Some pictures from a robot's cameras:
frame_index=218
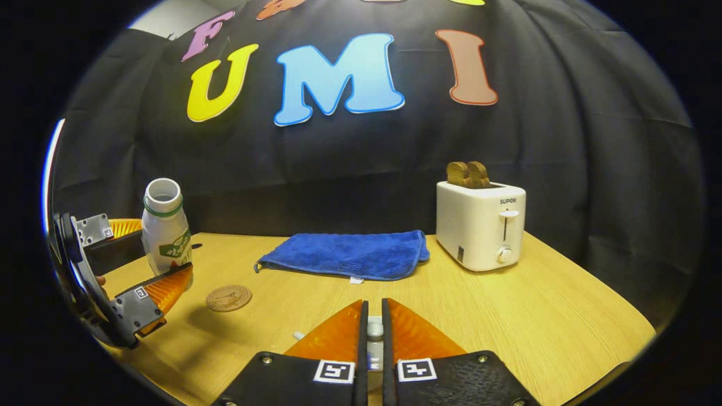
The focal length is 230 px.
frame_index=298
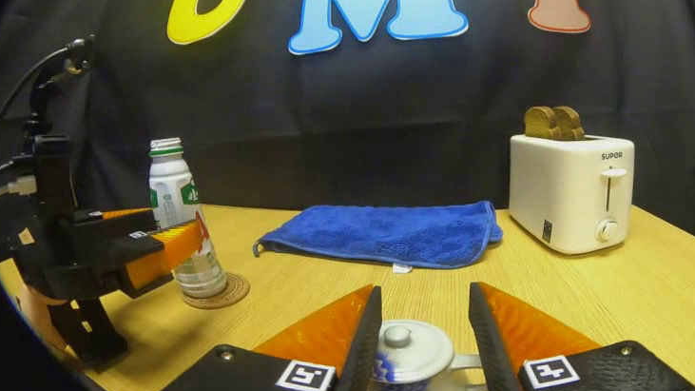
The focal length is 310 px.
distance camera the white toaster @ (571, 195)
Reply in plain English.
From the lens, the white toaster @ (571, 195) is about 29.9 cm away.

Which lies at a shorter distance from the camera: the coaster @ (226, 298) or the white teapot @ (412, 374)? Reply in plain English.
Looking at the coaster @ (226, 298) and the white teapot @ (412, 374), what sits nearer the lens is the white teapot.

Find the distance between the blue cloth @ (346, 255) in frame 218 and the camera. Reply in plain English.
The depth of the blue cloth @ (346, 255) in frame 218 is 44.9 cm.

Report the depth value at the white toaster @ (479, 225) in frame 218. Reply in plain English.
The white toaster @ (479, 225) in frame 218 has a depth from the camera of 34.2 cm.

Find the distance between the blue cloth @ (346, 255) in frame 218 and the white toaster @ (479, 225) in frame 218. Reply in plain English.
The distance from the blue cloth @ (346, 255) in frame 218 to the white toaster @ (479, 225) in frame 218 is 26.9 cm.

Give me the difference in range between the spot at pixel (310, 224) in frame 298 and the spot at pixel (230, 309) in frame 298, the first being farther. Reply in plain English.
The distance from the camera to the spot at pixel (310, 224) in frame 298 exceeds that to the spot at pixel (230, 309) in frame 298 by 22.1 cm.

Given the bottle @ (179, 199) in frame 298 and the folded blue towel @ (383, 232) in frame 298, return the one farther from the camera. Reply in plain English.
Of the two, the bottle @ (179, 199) in frame 298 and the folded blue towel @ (383, 232) in frame 298, the farther is the folded blue towel.

